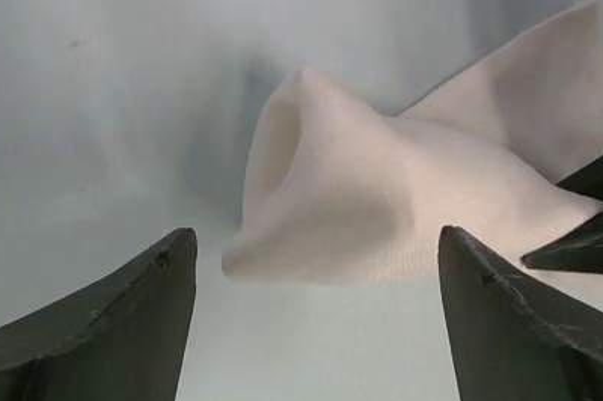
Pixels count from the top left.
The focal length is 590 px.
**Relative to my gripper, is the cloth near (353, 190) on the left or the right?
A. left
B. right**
B

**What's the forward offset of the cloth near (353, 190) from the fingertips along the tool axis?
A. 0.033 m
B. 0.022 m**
B

